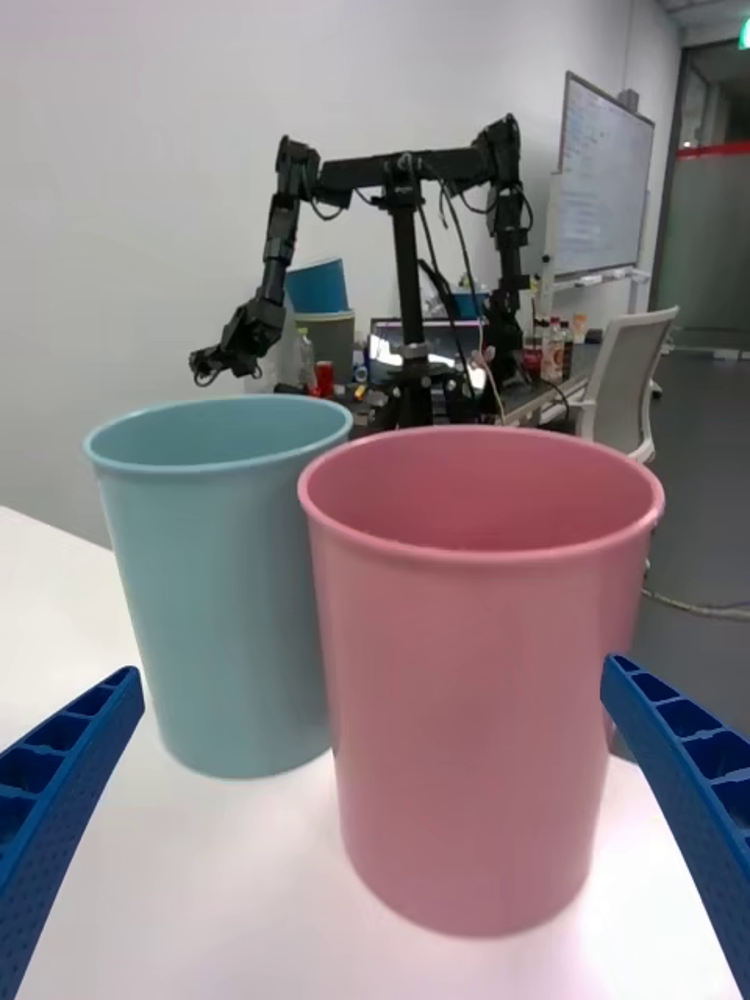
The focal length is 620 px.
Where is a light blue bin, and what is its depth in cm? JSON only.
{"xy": [210, 533], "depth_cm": 33.1}
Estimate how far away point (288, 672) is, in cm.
38.2
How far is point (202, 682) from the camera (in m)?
0.376
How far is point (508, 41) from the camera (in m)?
2.902
